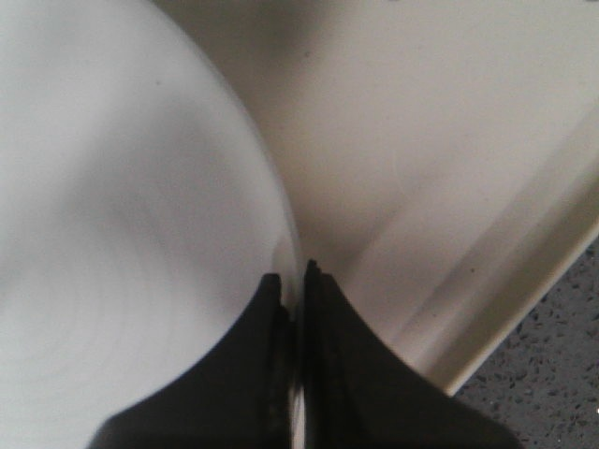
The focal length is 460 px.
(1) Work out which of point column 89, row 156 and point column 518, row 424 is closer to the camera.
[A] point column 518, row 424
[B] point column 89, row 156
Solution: B
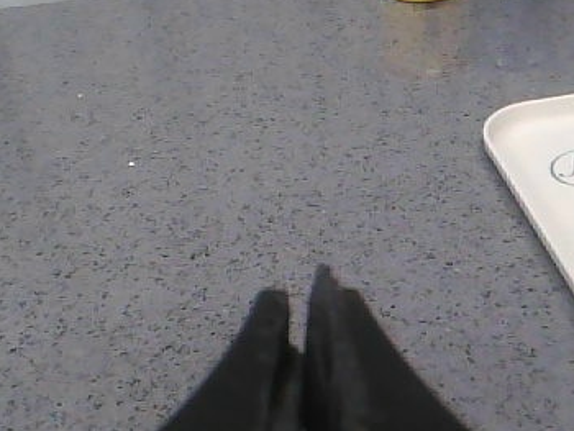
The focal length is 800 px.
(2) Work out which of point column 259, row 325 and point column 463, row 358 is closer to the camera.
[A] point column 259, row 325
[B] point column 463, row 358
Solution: A
